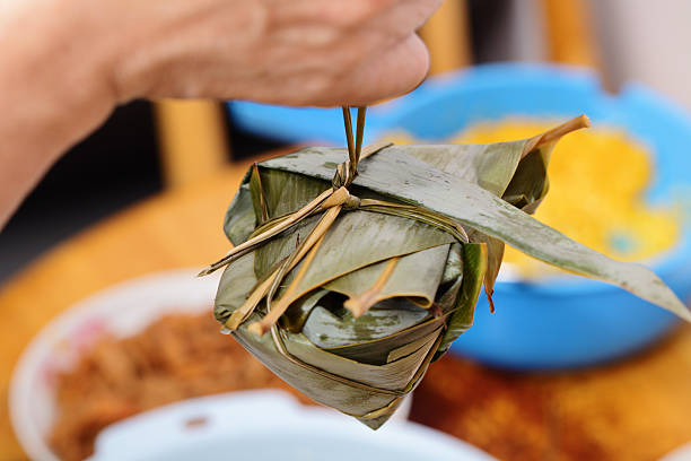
Tell me how far into the scene the banana leaf wrapper located at x=394, y=261 sits, measured from the camera.
319 millimetres
In the actual world, the banana leaf wrapper located at x=394, y=261 is how far from the yellow rice in bowl located at x=589, y=192?
492 millimetres
Find the depth of the yellow rice in bowl located at x=589, y=192.
783 millimetres
